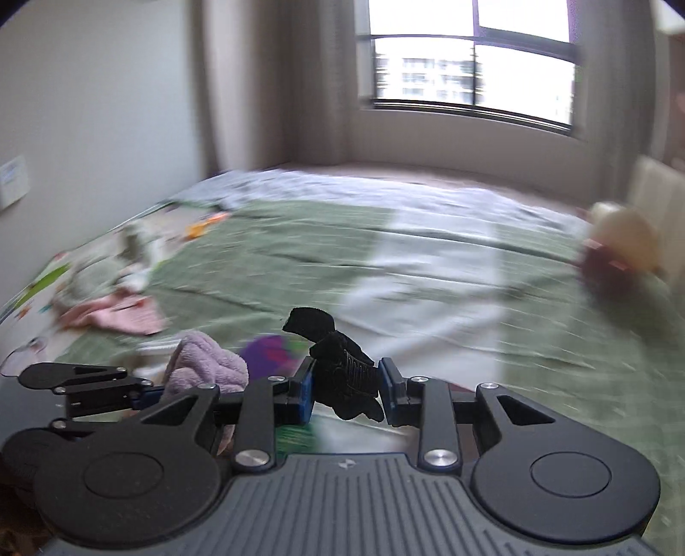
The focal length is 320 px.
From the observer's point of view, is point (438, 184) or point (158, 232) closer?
point (158, 232)

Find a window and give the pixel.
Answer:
(471, 59)

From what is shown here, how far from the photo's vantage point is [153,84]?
110.2 cm

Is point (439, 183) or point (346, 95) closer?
point (439, 183)

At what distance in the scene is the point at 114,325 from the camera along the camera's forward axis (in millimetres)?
539

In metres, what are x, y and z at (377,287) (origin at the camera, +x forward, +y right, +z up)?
(0.635, 0.058, 0.006)

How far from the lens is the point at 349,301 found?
1.953 ft

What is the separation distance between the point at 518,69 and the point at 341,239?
1.693m

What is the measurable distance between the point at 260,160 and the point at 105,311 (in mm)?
1617

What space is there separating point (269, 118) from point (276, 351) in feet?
6.393

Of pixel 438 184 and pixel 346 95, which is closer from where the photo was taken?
pixel 438 184

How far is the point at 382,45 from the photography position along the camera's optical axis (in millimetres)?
1641

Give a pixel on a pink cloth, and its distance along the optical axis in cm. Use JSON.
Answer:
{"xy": [124, 316], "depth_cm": 56.6}

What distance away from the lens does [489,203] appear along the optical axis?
1.011 m

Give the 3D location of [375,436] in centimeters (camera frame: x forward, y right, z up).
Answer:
(37.4, 3.4, -18.6)

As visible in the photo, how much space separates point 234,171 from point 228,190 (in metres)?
0.385

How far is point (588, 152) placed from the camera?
1.367m

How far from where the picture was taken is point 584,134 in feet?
4.368

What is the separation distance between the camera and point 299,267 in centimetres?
71.0
